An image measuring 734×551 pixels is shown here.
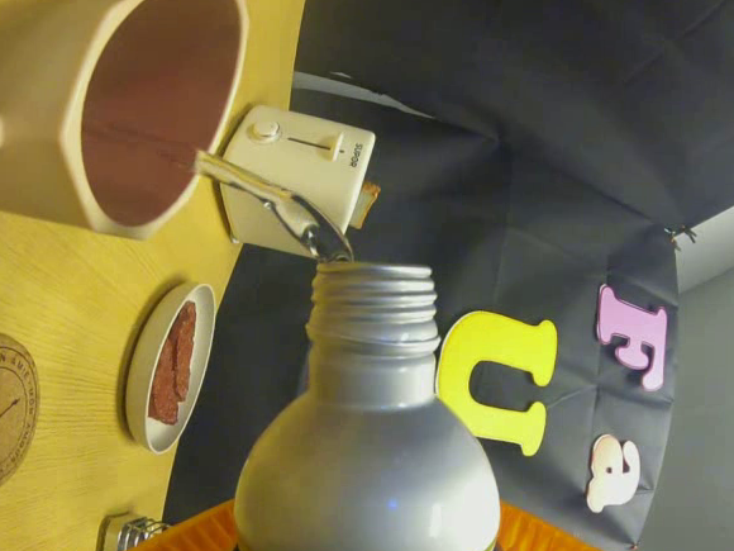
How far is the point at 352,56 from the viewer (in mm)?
881

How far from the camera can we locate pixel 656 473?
0.92 metres

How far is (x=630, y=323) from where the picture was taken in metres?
1.03

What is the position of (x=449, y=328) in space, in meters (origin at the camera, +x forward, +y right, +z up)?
(0.826, 0.169, -0.122)

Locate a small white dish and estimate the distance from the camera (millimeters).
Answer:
(170,366), 369 millimeters

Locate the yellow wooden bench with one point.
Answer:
(57, 302)

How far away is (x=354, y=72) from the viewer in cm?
93.6

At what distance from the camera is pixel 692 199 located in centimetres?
106.8

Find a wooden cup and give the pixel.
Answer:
(108, 98)

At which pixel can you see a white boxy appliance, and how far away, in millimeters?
[300, 175], 420 millimeters

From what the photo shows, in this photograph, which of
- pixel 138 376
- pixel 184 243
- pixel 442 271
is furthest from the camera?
pixel 442 271

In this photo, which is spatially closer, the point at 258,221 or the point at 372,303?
the point at 372,303

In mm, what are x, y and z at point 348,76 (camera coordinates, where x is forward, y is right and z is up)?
(950, -47, 589)

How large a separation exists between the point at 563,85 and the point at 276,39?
726 mm

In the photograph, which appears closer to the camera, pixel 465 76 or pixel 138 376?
pixel 138 376

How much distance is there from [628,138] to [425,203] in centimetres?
64.8

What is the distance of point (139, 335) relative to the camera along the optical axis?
13.44 inches

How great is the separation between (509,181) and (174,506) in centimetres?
113.3

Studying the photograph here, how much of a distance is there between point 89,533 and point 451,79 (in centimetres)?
114.5

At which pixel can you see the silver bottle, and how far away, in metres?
(368,479), 0.072 metres

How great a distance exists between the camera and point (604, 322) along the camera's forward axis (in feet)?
3.25

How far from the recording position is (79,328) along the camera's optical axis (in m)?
0.23
